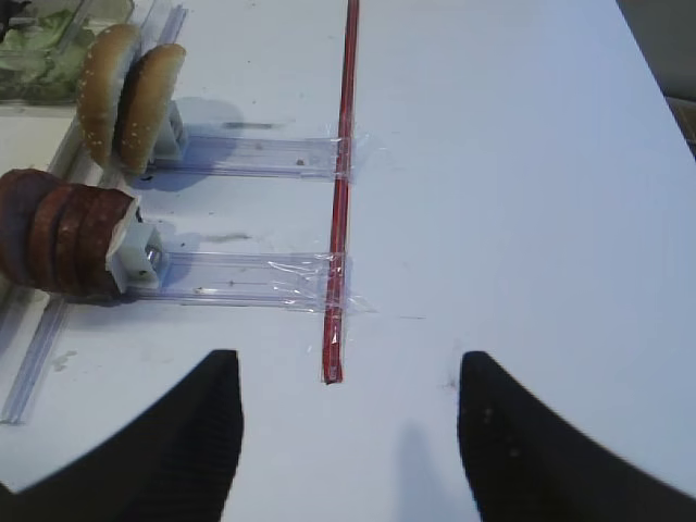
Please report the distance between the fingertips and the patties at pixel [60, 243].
The fingertips are 22.7 centimeters from the patties at pixel [60, 243].
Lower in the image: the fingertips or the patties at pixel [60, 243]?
In the image, the fingertips appear lower than the patties at pixel [60, 243].
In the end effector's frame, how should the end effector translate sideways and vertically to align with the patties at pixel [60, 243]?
The alignment correction needed for the patties at pixel [60, 243] in the end effector's frame is 15.3 centimeters left and 2.9 centimeters down.
